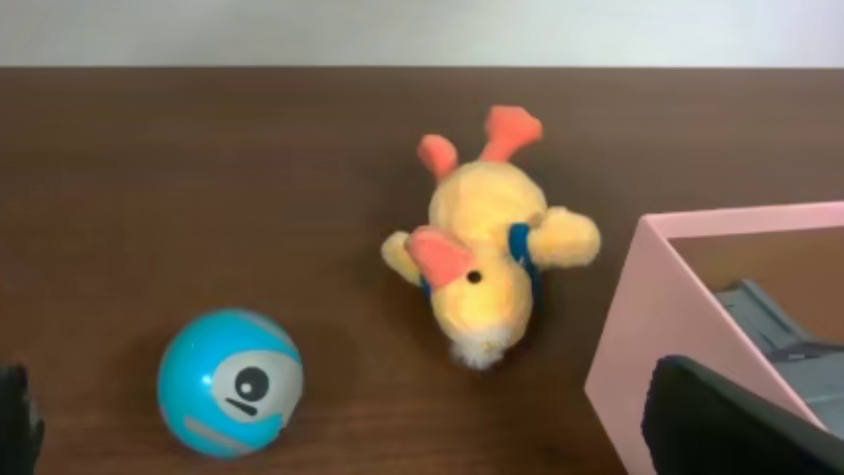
Prompt: distance from camera to the blue ball? Reply in plain English.
Response: The camera is 0.240 meters from the blue ball.

Prompt: Any idea how wide the blue ball is? Reply in plain English.
Response: 0.055 meters or so.

Prompt: Please report the distance between the lens and the yellow plush duck. Reply in plain English.
Response: The camera is 0.327 meters from the yellow plush duck.

